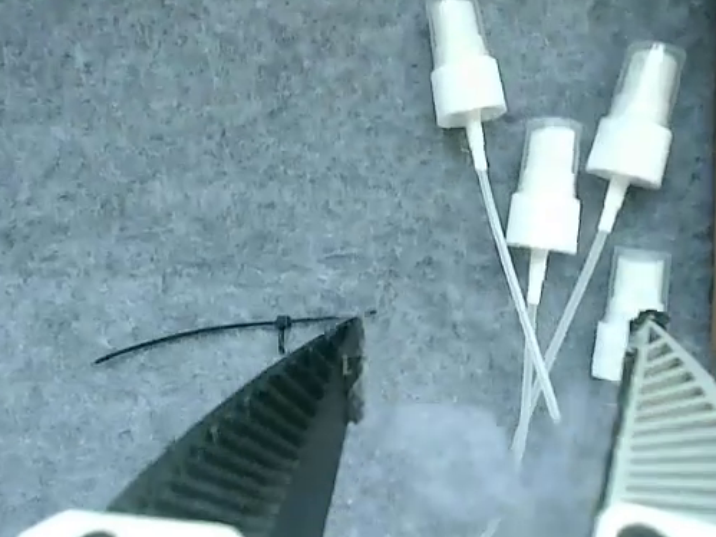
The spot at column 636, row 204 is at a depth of 21.1 centimeters.
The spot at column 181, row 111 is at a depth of 23.8 centimeters.
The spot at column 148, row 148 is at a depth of 24.1 centimeters.
